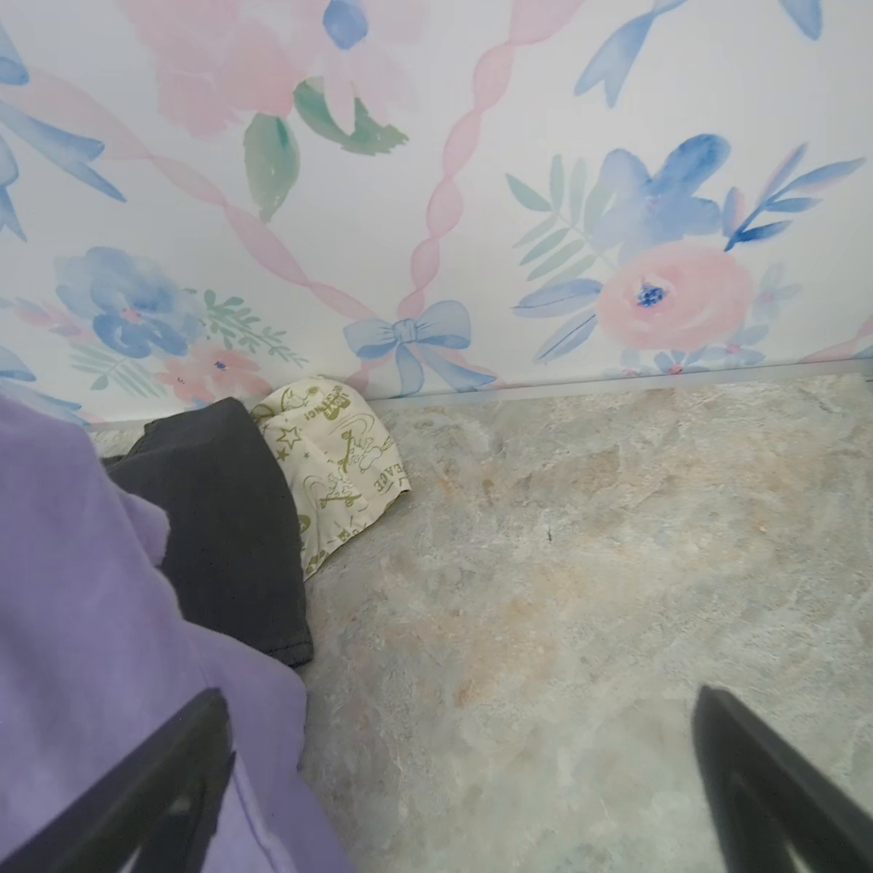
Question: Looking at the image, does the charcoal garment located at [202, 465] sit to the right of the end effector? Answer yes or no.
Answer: No

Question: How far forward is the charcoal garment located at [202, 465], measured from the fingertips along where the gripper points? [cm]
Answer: 33.8

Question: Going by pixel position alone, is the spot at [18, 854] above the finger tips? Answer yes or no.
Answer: No

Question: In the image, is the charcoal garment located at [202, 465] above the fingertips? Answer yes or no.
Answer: Yes

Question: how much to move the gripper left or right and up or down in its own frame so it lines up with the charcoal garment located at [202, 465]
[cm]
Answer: 24.1 to the left, 14.2 down

